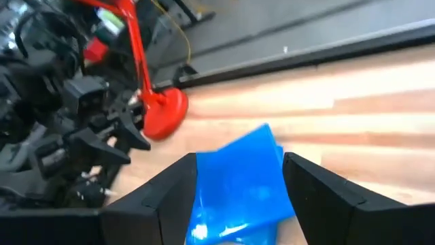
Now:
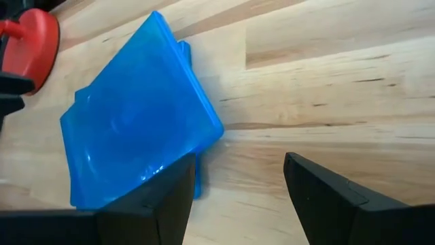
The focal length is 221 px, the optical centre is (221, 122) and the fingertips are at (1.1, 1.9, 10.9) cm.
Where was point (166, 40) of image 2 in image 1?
[273, 144]
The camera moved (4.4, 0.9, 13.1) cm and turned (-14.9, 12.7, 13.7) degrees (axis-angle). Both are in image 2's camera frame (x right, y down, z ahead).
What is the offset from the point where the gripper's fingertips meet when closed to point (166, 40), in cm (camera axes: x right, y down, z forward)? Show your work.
In image 1: (273, 144)
Lens distortion: small
With the camera's turn undone = (273, 144) rotated by (14.9, -12.7, -13.7) degrees = (220, 80)
Disparity in x = 220 - 166 = 54 px
Pixels from centre = 220 - 221 = -1 px
Depth = (focal length * move right - pixels from centre * move ahead) / disparity = (221 * 4.4 - (-1) * 13.1) / 54 = (972.4 - (-13.1)) / 54 = 985.5 / 54 = 18.2 cm
Right of the camera = (x - centre x) * depth / focal length = (166 - 221) * 18.2 / 221 = -4.5 cm
Down from the camera = (y - centre y) * depth / focal length = (40 - 122) * 18.2 / 221 = -6.8 cm
From the fingertips = (right, down, depth) - fingertips = (-4.5, -6.8, 18.2) - (1.1, 1.9, 10.9) = (-5.6, -8.7, 7.3) cm
Would the fingertips close on that exact spot? no
